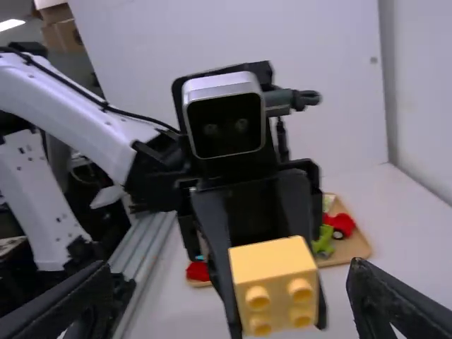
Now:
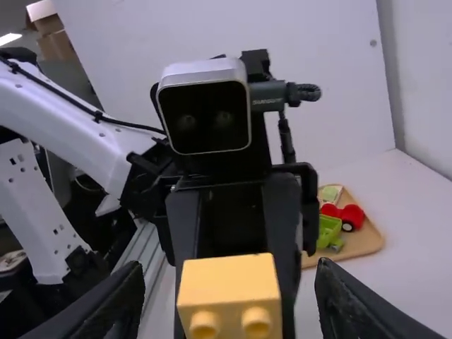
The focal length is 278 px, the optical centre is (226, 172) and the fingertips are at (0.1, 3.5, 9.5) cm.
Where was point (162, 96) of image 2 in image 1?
[190, 109]
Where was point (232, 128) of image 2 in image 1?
[247, 133]
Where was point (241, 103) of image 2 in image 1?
[256, 111]
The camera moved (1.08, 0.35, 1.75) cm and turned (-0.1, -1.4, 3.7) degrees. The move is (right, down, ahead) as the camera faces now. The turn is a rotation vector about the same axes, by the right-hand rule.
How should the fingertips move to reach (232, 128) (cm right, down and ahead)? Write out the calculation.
In image 1: (247, 133)
Lens distortion: small
With the camera's turn undone = (247, 133) rotated by (0.1, 1.4, -3.7) degrees = (251, 131)
Shift in x = 251 − 232 = 19 px
Pixels from centre = 251 − 226 = 25 px
Depth = (focal length × move right − pixels from centre × move ahead) ÷ shift = (278 × 1.08 − 25 × 1.75) ÷ 19 = (300.24 − 43.75) ÷ 19 = 256.49 ÷ 19 = 13.5 cm
Right of the camera = (x − centre x) × depth ÷ focal length = (232 − 226) × 13.5 ÷ 278 = 0.3 cm
Down from the camera = (y − centre y) × depth ÷ focal length = (128 − 172) × 13.5 ÷ 278 = -2.1 cm
From the fingertips = (right, down, depth) − fingertips = (0.3, -2.1, 13.5) − (0.1, 3.5, 9.5) = (0.2, -5.6, 4.0) cm
Would closing now pinch that exact spot? no
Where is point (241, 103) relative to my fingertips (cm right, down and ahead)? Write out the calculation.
In image 1: (256, 111)
Lens distortion: small
With the camera's turn undone = (256, 111) rotated by (0.1, 1.4, -3.7) degrees = (259, 108)
Shift in x = 259 − 241 = 18 px
Pixels from centre = 259 − 226 = 33 px
Depth = (focal length × move right − pixels from centre × move ahead) ÷ shift = (278 × 1.08 − 33 × 1.75) ÷ 18 = (300.24 − 57.75) ÷ 18 = 242.49 ÷ 18 = 13.5 cm
Right of the camera = (x − centre x) × depth ÷ focal length = (241 − 226) × 13.5 ÷ 278 = 0.7 cm
Down from the camera = (y − centre y) × depth ÷ focal length = (103 − 172) × 13.5 ÷ 278 = -3.4 cm
From the fingertips = (right, down, depth) − fingertips = (0.7, -3.4, 13.5) − (0.1, 3.5, 9.5) = (0.6, -6.9, 4.0) cm
Would closing now pinch that exact spot? no
